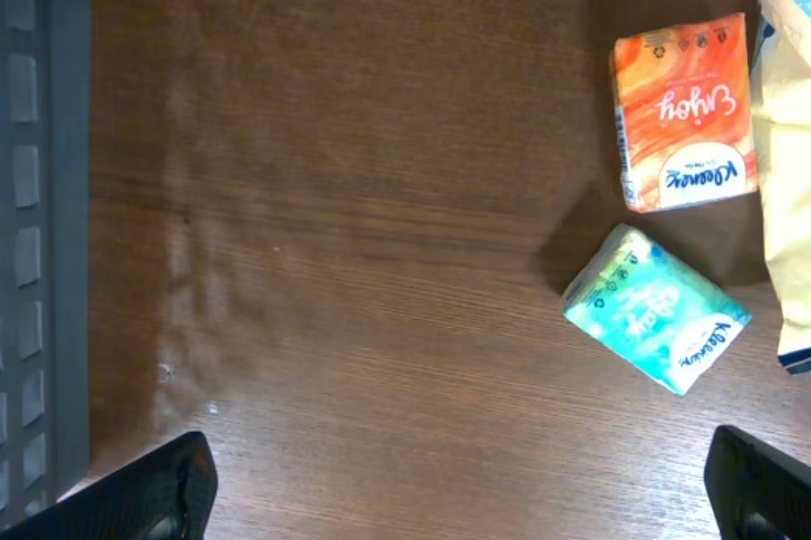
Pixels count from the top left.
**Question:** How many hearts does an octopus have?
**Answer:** An octopus has three hearts.

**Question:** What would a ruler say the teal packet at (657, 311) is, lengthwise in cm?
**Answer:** 7.6 cm.

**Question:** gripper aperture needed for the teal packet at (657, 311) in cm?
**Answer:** 5.3 cm.

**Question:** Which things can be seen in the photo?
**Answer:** There is an orange Kleenex pack, a teal Kleenex pack, part of a cream-coloured package and part of a grey slotted plastic item on a brown wooden surface, with black gripper fingers at the bottom edge.

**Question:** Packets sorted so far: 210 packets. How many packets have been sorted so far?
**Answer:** So far, 210 packets have been sorted.

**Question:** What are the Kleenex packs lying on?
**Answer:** The Kleenex packs are lying on a dark brown wooden surface.

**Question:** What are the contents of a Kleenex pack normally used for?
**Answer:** Wiping the nose or face

